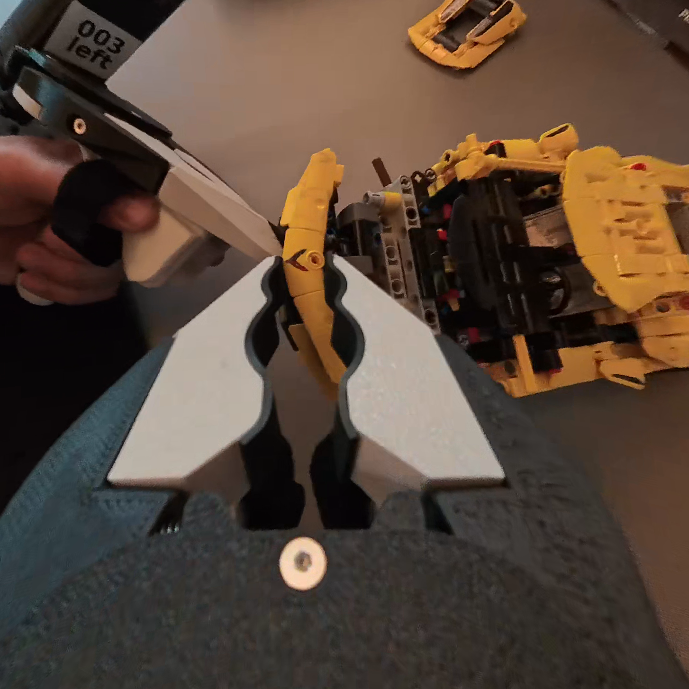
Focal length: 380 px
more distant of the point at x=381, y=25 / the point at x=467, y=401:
The point at x=381, y=25.
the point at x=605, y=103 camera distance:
32.1 cm.
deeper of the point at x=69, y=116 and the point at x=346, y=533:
The point at x=69, y=116.
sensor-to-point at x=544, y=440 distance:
7.6 cm.
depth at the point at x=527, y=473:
7.0 cm.
